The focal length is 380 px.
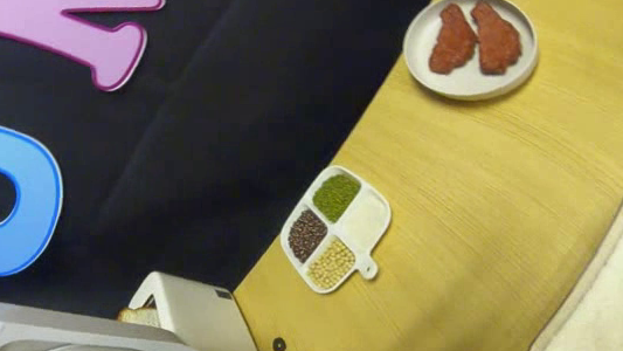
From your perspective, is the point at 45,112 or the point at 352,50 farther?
the point at 352,50

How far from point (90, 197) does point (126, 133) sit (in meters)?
0.124

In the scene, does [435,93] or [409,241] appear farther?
[435,93]

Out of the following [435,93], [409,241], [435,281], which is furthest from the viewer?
[435,93]

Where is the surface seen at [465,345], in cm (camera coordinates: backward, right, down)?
(-33.5, 17.8, 17.9)

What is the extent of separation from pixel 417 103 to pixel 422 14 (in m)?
0.166

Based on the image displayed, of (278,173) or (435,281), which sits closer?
(435,281)

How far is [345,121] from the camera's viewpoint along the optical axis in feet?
2.287

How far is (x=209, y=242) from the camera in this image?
2.035ft

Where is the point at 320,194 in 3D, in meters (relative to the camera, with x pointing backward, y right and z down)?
(-0.584, 0.015, 0.033)

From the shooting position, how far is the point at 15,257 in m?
0.430

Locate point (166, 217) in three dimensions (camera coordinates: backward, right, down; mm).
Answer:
(-568, -231, 74)

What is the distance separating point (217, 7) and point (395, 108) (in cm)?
31.4

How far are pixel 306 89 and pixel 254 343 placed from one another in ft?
1.587

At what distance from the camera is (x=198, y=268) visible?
2.026ft

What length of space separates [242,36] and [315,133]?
0.224 m

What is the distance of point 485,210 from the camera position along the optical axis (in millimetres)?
398

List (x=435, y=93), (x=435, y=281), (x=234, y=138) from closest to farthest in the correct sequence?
1. (x=435, y=281)
2. (x=435, y=93)
3. (x=234, y=138)

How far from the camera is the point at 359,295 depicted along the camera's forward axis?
465mm

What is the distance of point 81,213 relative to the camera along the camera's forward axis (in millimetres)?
487

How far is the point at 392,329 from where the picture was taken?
1.337 ft

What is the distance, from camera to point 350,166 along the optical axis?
0.586 m

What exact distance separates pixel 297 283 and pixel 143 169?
0.309m
